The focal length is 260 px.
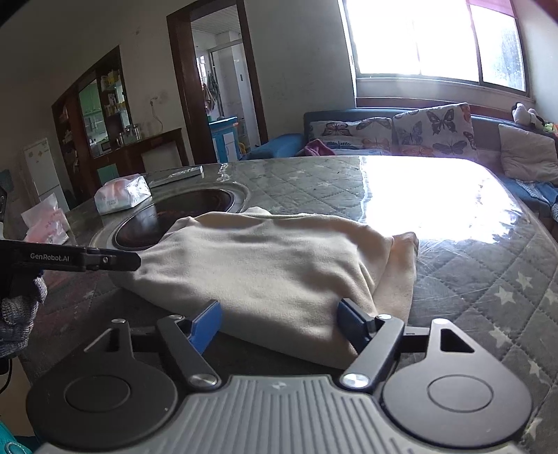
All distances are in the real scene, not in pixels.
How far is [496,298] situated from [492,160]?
1938 millimetres

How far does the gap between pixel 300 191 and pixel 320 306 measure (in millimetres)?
286

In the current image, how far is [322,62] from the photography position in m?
1.64

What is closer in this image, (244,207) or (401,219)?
(401,219)

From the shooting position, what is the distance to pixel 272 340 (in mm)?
161

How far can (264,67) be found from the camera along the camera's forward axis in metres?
1.79

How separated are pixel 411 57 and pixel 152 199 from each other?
8.933 feet

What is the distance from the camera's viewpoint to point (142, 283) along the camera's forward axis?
21.8cm

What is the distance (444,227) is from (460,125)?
169.2 cm

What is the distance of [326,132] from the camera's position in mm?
1713

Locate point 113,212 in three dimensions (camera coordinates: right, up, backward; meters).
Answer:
(-0.394, 0.074, -0.527)

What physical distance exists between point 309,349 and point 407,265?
112 millimetres

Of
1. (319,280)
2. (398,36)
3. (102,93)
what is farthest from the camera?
(102,93)

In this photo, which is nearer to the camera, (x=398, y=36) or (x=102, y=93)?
(x=398, y=36)

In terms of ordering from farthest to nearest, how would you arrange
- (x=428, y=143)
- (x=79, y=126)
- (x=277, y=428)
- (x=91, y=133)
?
1. (x=91, y=133)
2. (x=79, y=126)
3. (x=428, y=143)
4. (x=277, y=428)

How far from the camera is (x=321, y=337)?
146 mm

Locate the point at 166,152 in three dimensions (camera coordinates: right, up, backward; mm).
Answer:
(-1198, 968, -2475)

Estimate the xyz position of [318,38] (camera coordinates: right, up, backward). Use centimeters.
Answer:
(30.6, 158.8, -153.1)

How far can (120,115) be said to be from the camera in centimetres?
273.0

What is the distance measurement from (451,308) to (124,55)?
343.2 cm

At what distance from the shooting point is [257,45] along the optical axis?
168.4 centimetres

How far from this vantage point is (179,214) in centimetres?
43.6

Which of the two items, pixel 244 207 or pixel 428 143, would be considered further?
pixel 428 143
